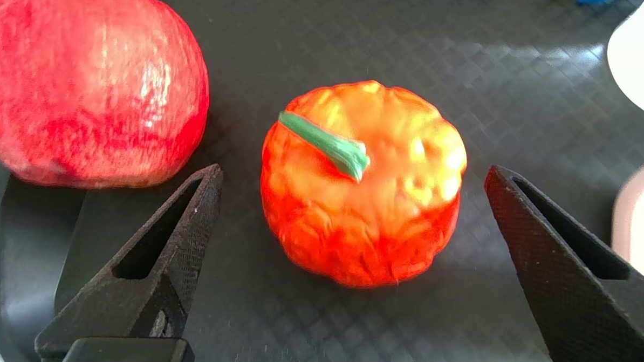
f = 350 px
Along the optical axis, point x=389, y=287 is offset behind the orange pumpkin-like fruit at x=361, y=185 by 5 centimetres.
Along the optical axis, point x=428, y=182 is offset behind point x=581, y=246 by 2 centimetres.
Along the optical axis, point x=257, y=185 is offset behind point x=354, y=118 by 5 centimetres.
